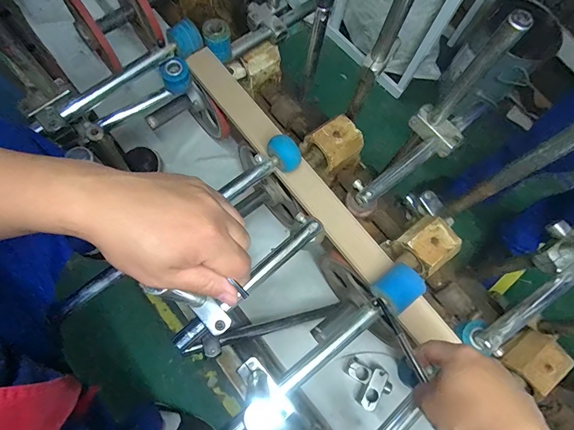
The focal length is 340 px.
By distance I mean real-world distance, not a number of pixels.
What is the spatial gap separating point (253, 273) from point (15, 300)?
11.07 inches

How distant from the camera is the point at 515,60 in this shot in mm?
1509

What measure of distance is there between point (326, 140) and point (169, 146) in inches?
16.39

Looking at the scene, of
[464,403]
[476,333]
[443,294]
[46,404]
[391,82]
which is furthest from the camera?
[391,82]

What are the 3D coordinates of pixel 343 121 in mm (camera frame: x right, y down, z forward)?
(107, -178, 680)

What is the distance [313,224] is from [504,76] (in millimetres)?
1496

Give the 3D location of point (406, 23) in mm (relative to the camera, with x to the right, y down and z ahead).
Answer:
(484, -780, 1486)

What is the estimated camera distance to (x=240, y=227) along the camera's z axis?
0.277 metres

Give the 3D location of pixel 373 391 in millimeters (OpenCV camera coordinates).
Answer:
(173, 359, 689)

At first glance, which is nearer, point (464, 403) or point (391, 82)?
point (464, 403)

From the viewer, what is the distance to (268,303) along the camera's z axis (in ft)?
2.500

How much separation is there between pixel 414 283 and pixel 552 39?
5.216 ft

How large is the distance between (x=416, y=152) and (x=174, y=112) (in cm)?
48.2

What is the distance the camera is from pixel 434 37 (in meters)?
1.446

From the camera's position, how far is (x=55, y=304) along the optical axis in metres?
0.410

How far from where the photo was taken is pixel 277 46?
28.97 inches

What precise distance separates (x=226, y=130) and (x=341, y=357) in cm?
53.6

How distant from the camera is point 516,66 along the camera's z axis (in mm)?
1517

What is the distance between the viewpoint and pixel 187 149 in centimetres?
85.5

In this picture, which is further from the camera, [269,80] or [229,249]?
[269,80]

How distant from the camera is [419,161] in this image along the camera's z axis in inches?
21.23

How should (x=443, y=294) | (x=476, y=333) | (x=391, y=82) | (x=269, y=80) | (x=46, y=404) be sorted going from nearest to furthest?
(x=46, y=404) → (x=476, y=333) → (x=443, y=294) → (x=269, y=80) → (x=391, y=82)

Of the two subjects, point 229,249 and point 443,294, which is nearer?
point 229,249
